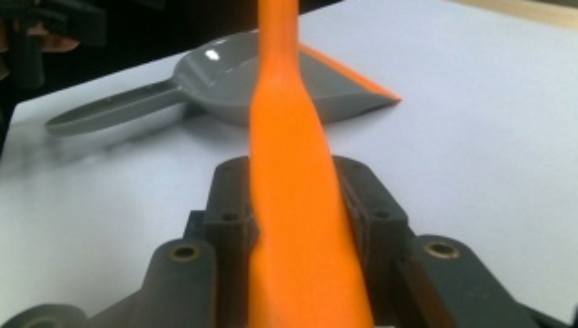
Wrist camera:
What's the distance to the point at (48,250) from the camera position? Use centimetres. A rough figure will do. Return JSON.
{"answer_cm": 23}

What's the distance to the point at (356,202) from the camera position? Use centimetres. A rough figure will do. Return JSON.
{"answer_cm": 8}

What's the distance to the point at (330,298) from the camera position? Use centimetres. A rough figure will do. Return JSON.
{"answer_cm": 7}

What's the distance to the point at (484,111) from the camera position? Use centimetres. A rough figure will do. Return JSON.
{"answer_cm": 28}

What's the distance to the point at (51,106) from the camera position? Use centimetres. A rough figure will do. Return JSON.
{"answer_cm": 40}

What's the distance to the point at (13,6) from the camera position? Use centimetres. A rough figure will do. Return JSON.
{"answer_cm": 21}

